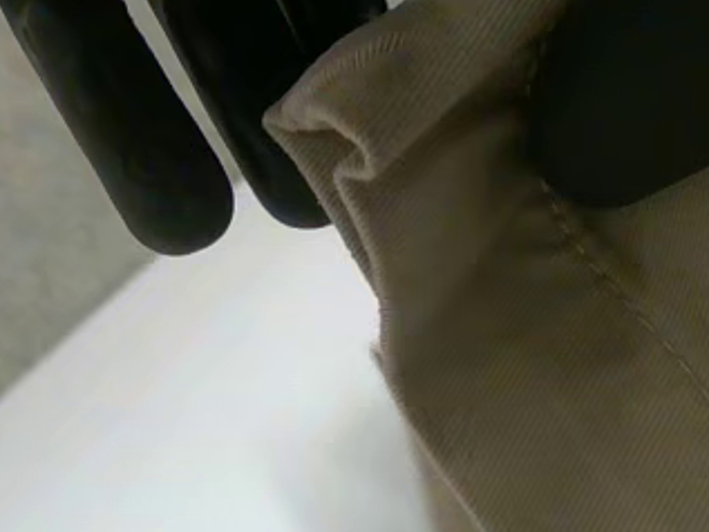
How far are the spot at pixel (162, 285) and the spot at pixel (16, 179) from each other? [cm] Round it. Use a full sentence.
The Euclidean distance from the spot at pixel (162, 285) to the spot at pixel (16, 179) measures 12 centimeters.
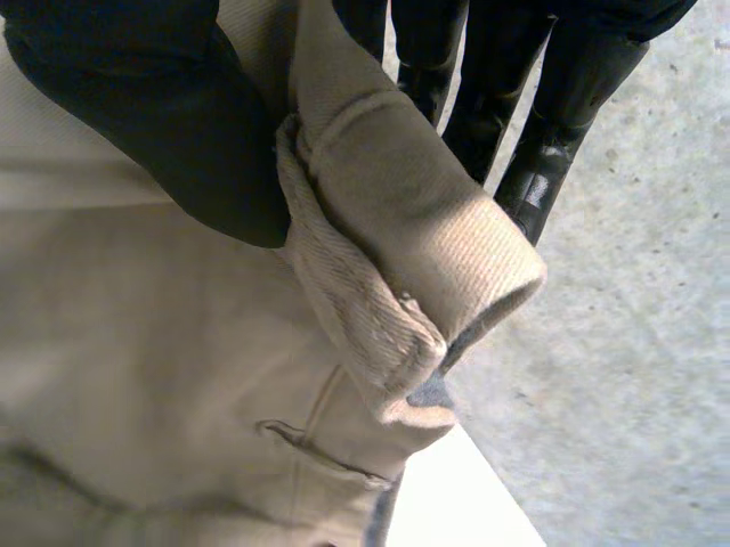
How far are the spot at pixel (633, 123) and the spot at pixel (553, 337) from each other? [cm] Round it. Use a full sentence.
The Euclidean distance from the spot at pixel (633, 123) to the spot at pixel (553, 337) measures 30 centimeters.
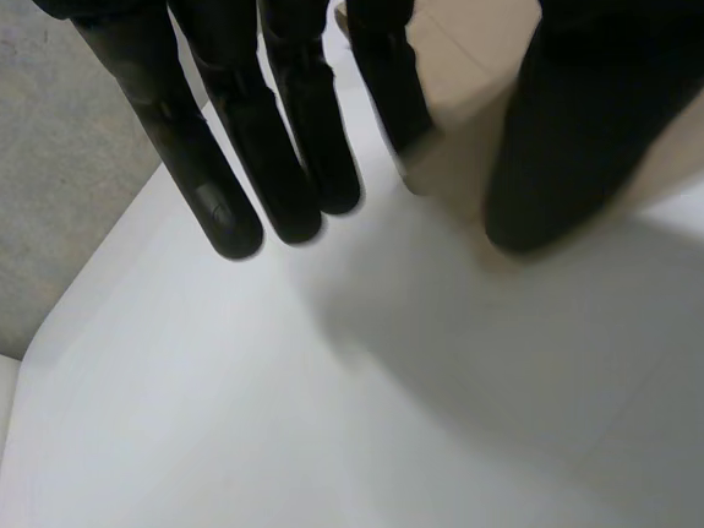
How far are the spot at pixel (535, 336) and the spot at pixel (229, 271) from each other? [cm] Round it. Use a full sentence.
The Euclidean distance from the spot at pixel (535, 336) to the spot at pixel (229, 271) measures 20 centimeters.
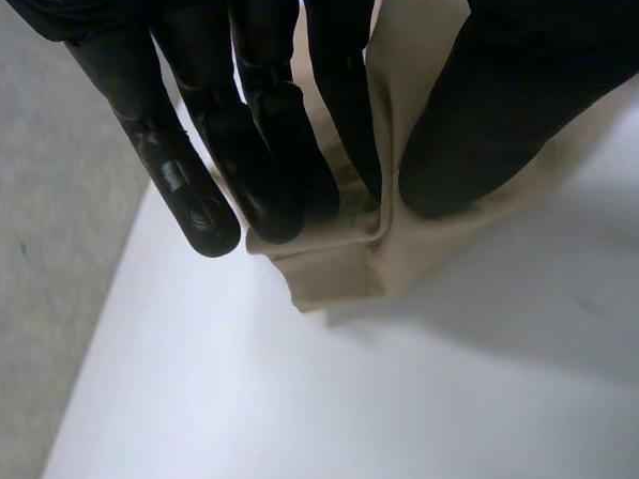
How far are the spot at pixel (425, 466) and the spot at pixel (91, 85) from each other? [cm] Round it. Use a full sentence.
The Euclidean distance from the spot at pixel (425, 466) to the spot at pixel (91, 85) measures 54 centimeters.
